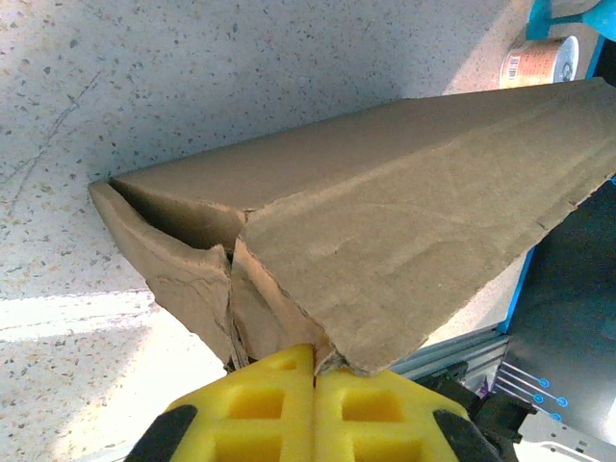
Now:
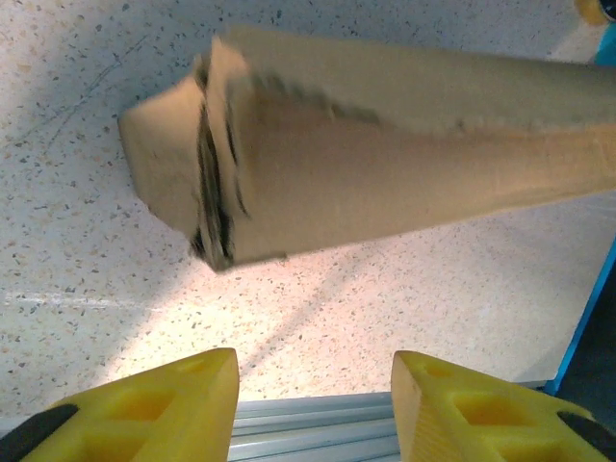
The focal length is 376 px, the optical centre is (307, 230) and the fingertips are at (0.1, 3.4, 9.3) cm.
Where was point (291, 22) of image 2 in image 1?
[247, 34]
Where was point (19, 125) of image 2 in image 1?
out of view
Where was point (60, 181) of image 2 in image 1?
[31, 238]
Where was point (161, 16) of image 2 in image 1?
[113, 48]
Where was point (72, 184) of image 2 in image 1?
[45, 239]
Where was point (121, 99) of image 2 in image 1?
[84, 142]
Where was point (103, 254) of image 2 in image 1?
[88, 301]
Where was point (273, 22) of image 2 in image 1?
[230, 37]
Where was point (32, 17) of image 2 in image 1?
out of view
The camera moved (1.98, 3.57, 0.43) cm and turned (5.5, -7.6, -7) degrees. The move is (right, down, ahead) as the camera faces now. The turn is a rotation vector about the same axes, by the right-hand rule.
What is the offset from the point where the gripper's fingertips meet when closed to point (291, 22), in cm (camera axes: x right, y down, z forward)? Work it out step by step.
Match in image 1: (247, 34)
Lens distortion: small
Without the rotation = (247, 34) rotated by (-5.5, 7.6, 7) degrees = (320, 77)
Parallax in y = 77 - 22 = 55 px
Pixels from centre = 77 - 230 = -153 px
Depth = (focal length * move down - pixels from centre * move ahead) / parallax = (376 * 3.57 - (-153) * 0.43) / 55 = (1342.32 - (-65.79)) / 55 = 1408.11 / 55 = 25.6 cm
Right of the camera ~ -1.2 cm
Down from the camera ~ -14.3 cm
From the fingertips = (right, down, depth) - fingertips = (-1.2, -14.3, 25.6) - (0.1, 3.4, 9.3) = (-1.3, -17.7, 16.3) cm
Between the fingers? no
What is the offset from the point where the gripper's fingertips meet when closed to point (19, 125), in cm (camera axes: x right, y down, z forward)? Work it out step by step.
Match in image 1: out of view, so can't triangulate
Depth by eye ~ 19.6 cm
Right of the camera ~ -15.2 cm
Down from the camera ~ -5.5 cm
From the fingertips = (right, down, depth) - fingertips = (-15.2, -5.5, 19.6) - (0.1, 3.4, 9.3) = (-15.3, -8.9, 10.3) cm
Between the fingers? no
